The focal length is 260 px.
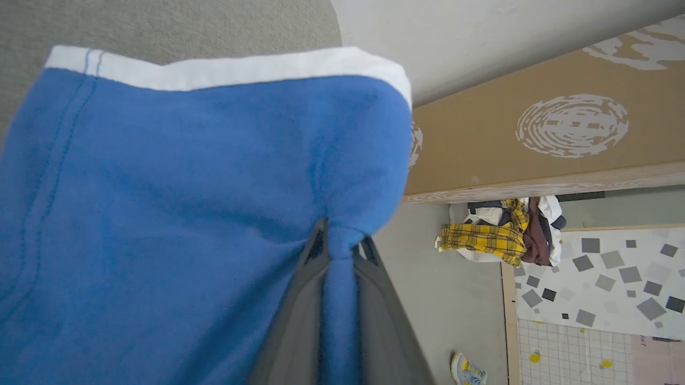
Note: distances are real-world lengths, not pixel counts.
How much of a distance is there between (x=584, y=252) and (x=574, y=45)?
47.44 inches

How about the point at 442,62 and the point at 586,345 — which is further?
the point at 586,345

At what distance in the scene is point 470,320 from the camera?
3.958 ft

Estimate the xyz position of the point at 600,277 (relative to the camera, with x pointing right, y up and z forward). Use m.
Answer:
(1.260, -0.415, 1.212)

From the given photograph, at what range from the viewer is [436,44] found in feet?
1.798

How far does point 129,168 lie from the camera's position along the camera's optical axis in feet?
0.410

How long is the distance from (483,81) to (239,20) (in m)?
0.660

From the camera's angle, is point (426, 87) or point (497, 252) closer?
point (426, 87)

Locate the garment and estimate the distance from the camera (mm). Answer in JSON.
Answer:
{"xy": [187, 203], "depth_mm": 125}

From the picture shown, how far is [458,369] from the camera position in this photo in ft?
3.493

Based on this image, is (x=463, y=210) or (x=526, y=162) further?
(x=463, y=210)

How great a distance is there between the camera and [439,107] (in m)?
0.663

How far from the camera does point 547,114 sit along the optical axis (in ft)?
1.581

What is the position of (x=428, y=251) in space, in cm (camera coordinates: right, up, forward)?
(35.9, -24.1, 106.7)

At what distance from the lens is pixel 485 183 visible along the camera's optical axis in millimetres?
568

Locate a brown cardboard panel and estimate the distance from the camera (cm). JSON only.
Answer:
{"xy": [535, 128], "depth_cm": 49.4}

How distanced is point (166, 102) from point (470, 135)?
0.607m

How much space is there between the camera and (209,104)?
136 millimetres

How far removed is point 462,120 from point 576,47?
0.264 m
